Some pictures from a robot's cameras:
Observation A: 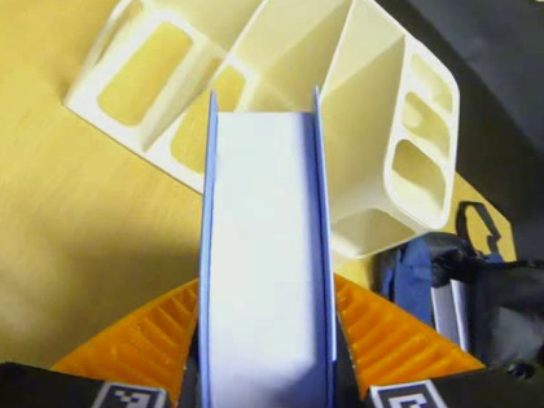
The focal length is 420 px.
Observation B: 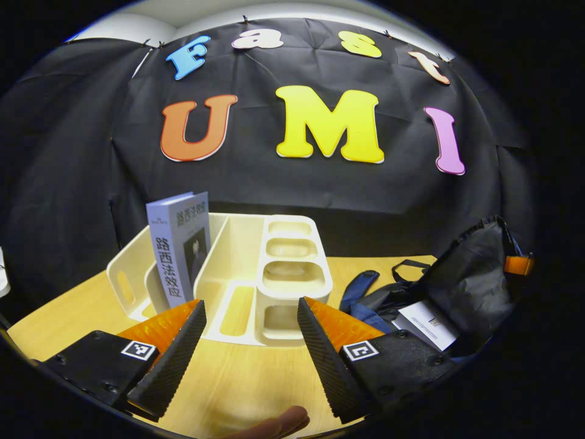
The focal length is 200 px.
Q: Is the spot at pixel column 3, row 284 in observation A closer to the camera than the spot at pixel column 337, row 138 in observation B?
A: Yep.
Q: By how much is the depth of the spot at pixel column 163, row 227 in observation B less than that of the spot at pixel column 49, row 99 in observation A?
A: 3.6 inches.
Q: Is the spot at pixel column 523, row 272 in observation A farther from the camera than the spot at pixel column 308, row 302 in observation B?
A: Yep.
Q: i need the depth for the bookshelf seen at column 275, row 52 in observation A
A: 17.5 inches.
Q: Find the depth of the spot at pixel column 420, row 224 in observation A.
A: 13.4 inches.
